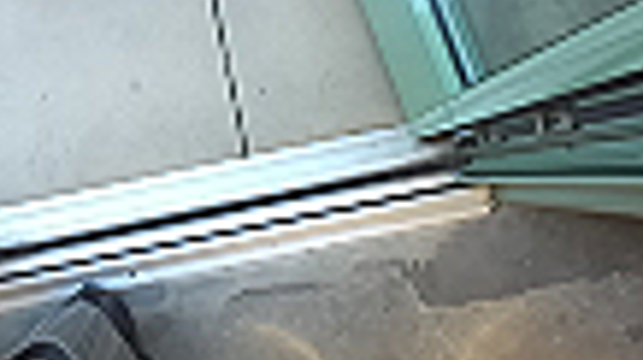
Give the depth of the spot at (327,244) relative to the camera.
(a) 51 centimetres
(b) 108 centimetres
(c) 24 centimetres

b

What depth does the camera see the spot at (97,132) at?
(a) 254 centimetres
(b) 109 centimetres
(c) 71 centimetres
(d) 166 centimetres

b

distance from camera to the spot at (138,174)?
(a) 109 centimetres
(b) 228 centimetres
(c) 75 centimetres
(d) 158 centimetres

a

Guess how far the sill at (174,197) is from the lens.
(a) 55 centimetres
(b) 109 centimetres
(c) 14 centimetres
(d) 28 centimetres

b

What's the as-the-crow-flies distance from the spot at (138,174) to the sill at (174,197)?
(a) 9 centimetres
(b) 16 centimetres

a

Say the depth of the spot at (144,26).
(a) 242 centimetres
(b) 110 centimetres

b

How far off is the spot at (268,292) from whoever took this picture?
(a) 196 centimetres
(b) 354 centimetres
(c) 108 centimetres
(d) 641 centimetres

c

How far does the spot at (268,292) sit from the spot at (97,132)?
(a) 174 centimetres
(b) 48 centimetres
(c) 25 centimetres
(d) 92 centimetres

b

